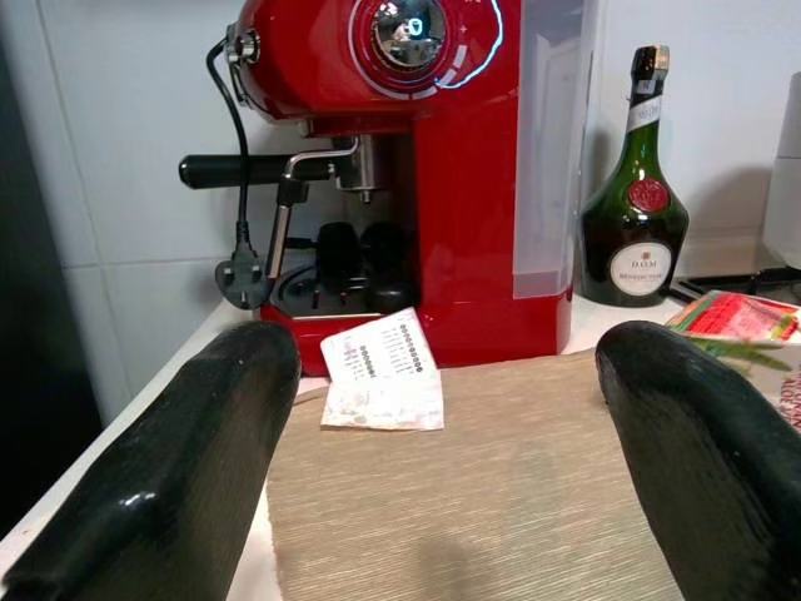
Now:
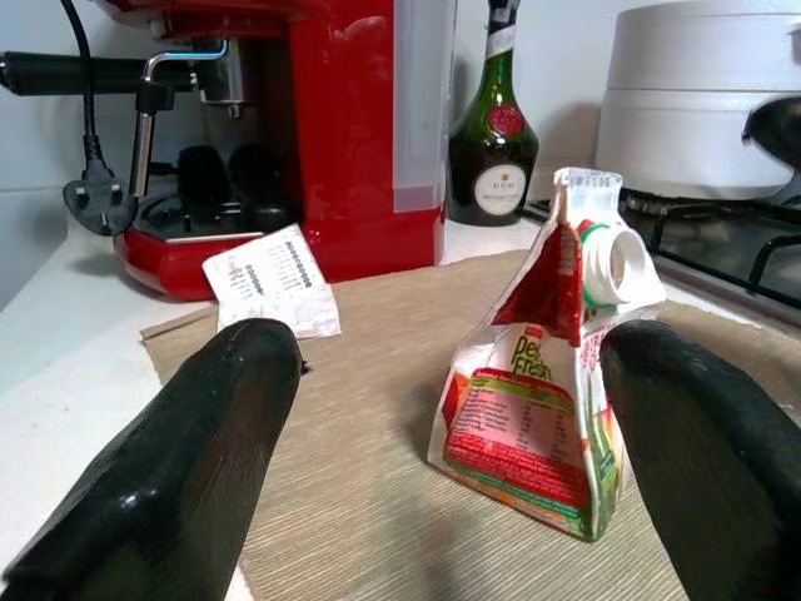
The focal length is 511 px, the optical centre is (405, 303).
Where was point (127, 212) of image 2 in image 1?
[263, 289]
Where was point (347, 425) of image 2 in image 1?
[430, 543]
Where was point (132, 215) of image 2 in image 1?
[267, 292]
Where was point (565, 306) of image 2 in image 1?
hidden
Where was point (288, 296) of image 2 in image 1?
[397, 380]
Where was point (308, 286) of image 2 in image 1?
[419, 370]
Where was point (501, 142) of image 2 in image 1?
[642, 218]
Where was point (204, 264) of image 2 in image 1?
[322, 344]
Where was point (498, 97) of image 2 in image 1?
[640, 171]
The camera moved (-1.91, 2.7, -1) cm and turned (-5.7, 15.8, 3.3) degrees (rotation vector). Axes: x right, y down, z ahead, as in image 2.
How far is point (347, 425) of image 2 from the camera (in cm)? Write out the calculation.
In image 1: (430, 543)
Lens distortion: small
Without the rotation = (430, 543) rotated by (5.7, -15.8, -3.3) degrees = (301, 490)
Shift in y = 490 - 425 = 65 px
Pixels from centre = 490 - 303 = 187 px
Depth = (focal length × move down - pixels from centre × move ahead) / shift = (511 × 2.7 - 187 × (-1)) / 65 = (1379.7 - (-187)) / 65 = 1566.7 / 65 = 24.1 cm
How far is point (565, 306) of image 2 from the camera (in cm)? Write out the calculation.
In image 1: hidden, so can't triangulate
Depth ≈ 16.4 cm
